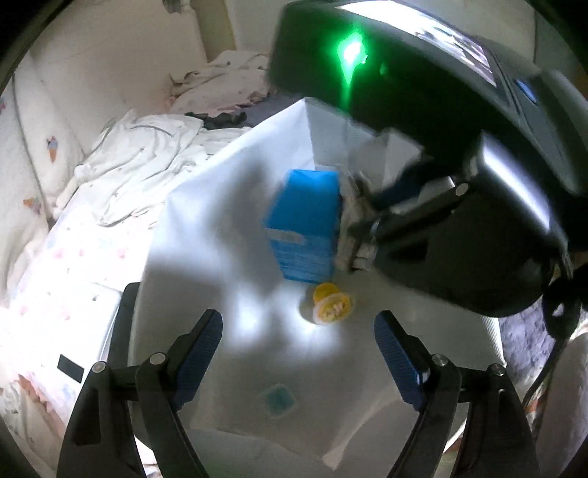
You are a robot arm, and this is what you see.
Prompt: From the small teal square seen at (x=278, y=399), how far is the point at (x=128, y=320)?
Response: As the crow flies, the small teal square seen at (x=278, y=399) to the point at (x=128, y=320) is 176 millimetres.

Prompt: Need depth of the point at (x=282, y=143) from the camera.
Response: The estimated depth of the point at (x=282, y=143) from the camera is 220 millimetres.

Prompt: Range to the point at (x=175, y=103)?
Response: Looking through the camera, the point at (x=175, y=103) is about 529 millimetres away.

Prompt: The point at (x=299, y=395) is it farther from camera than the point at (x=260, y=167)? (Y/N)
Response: N.

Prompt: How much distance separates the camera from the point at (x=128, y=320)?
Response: The point at (x=128, y=320) sits 184 millimetres from the camera.

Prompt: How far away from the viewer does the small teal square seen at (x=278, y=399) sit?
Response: In this image, the depth of the small teal square seen at (x=278, y=399) is roughly 179 millimetres.

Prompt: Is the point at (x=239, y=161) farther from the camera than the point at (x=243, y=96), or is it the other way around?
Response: In this photo, of the point at (x=239, y=161) and the point at (x=243, y=96), the more distant one is the point at (x=243, y=96).

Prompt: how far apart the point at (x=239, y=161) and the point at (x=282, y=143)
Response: The point at (x=239, y=161) and the point at (x=282, y=143) sit about 54 millimetres from each other.

